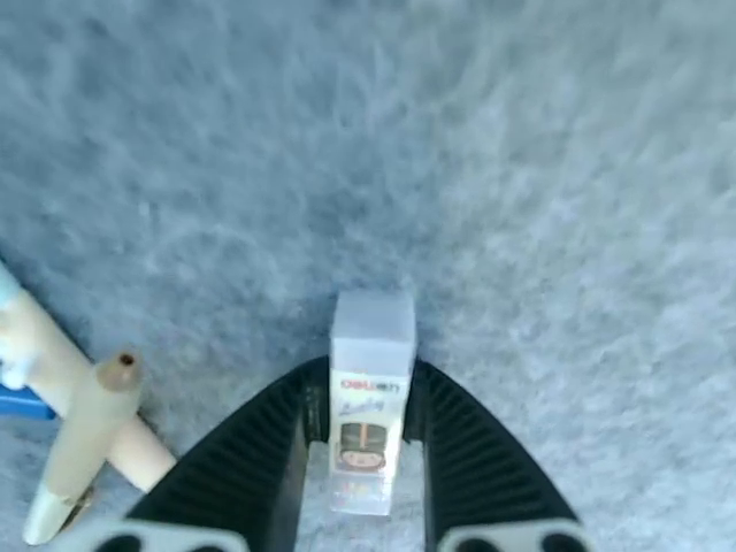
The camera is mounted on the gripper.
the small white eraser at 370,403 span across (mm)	16
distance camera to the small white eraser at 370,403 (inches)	4
